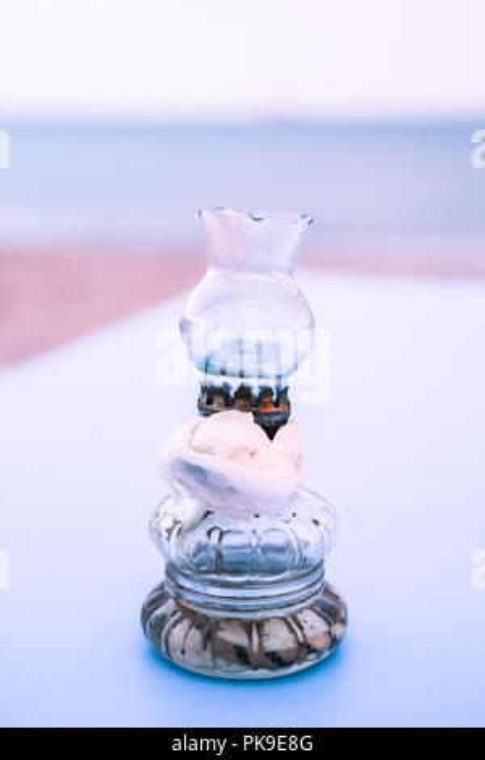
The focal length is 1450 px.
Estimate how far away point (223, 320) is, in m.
0.626
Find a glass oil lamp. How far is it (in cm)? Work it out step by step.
Pixel: (243, 474)
Opposite edges: (240, 678), (246, 212)
Size in the image = sqrt((246 - 240)^2 + (678 - 212)^2) = 466 px
Actual size ≈ 20.0 cm
Depth = focal length * actual size / size in the image = 1450 * 20.0 / 466 = 62.2 cm
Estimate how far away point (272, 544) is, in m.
0.626
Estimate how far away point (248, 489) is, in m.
0.605
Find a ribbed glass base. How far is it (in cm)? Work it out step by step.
Pixel: (244, 631)
Opposite edges: (144, 631), (343, 633)
Size in the image = sqrt((343 - 144)^2 + (633 - 631)^2) = 199 px
Actual size ≈ 8.5 cm
Depth = focal length * actual size / size in the image = 1450 * 8.5 / 199 = 61.9 cm
